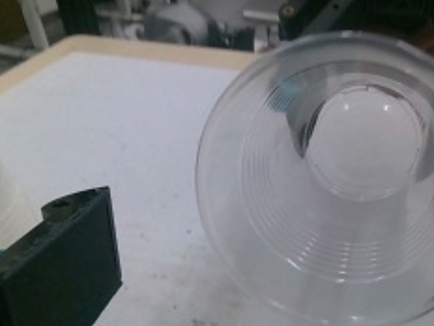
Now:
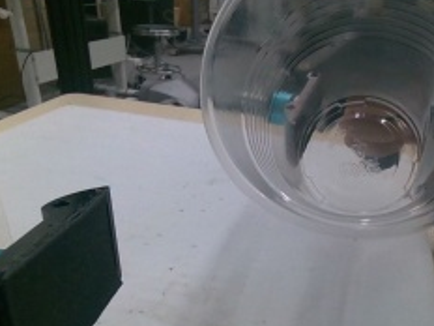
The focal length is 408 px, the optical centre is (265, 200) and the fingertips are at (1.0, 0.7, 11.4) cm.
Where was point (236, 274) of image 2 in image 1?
[251, 237]
